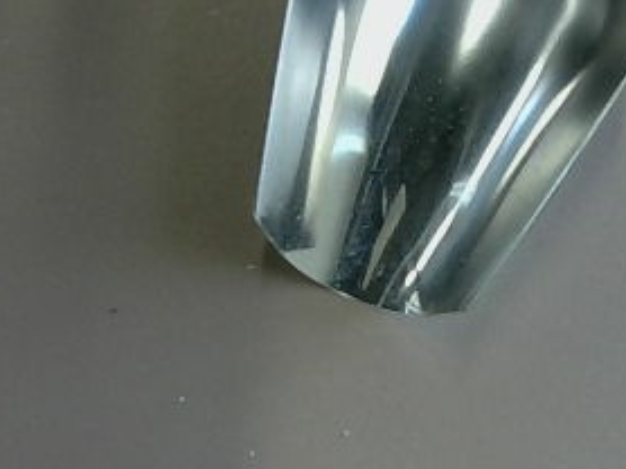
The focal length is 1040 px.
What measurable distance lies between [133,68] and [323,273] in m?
0.09

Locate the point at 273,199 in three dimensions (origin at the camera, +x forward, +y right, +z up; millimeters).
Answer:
(295, -11, 10)

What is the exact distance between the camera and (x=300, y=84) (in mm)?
289

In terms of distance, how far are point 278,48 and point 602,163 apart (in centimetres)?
10.5

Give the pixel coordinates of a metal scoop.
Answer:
(455, 48)

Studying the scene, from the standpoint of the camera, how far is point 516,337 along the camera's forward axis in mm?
312

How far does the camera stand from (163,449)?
32.1cm

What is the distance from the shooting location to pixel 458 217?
0.29 meters

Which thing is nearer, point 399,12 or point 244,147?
point 399,12

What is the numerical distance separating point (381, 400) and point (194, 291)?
65 mm

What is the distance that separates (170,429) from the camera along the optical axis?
0.32 m

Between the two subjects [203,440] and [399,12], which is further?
[203,440]

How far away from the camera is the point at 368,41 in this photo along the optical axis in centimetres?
29.1

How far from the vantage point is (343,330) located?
317 millimetres

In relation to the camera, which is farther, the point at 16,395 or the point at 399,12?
the point at 16,395

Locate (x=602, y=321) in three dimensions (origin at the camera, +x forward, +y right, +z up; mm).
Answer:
(310, 88, -27)

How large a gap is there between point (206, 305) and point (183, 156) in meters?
0.04

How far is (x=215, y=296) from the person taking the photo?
32.0 centimetres
